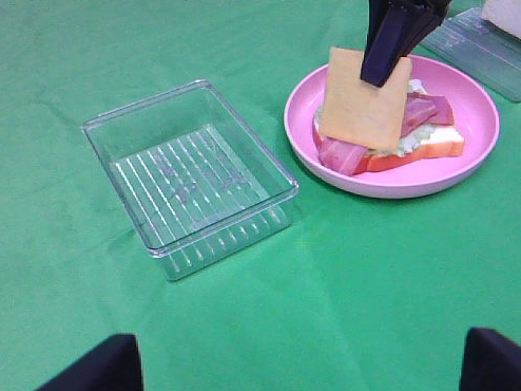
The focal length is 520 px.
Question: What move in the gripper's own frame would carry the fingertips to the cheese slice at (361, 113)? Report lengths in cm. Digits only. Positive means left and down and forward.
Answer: (-6.2, -0.3, 38.3)

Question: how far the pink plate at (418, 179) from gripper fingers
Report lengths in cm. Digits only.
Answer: 40.0

